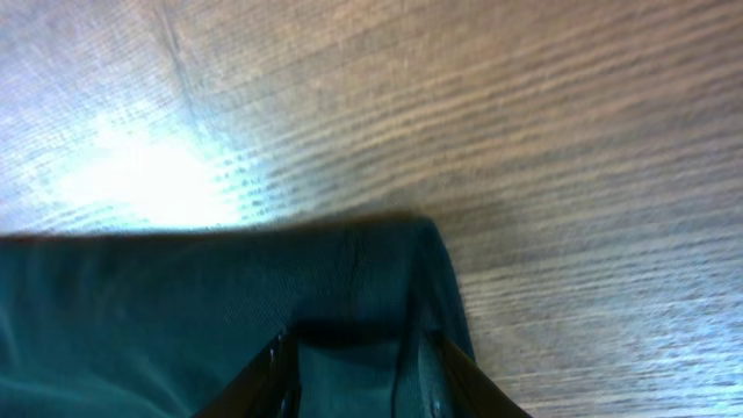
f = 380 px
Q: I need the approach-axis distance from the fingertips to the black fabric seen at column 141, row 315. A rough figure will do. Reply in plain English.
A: The remaining forward travel before the fingers are even with the black fabric seen at column 141, row 315 is 3 cm.
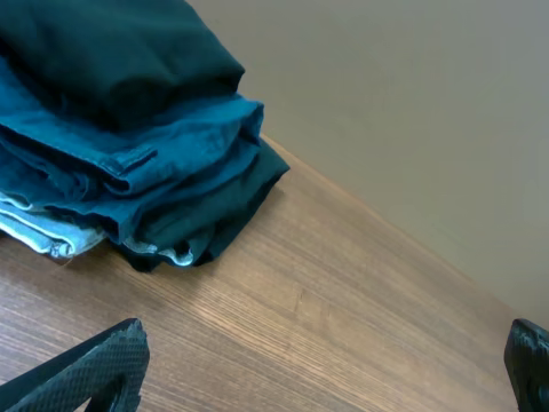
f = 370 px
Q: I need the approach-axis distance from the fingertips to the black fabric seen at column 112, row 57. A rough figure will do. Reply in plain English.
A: The remaining forward travel before the fingers are even with the black fabric seen at column 112, row 57 is 16 cm.
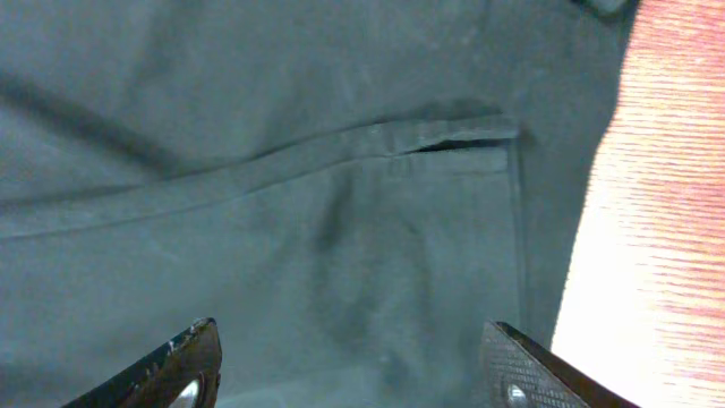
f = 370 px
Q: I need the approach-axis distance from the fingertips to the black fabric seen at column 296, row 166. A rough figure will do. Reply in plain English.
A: The remaining forward travel before the fingers are even with the black fabric seen at column 296, row 166 is 7 cm.
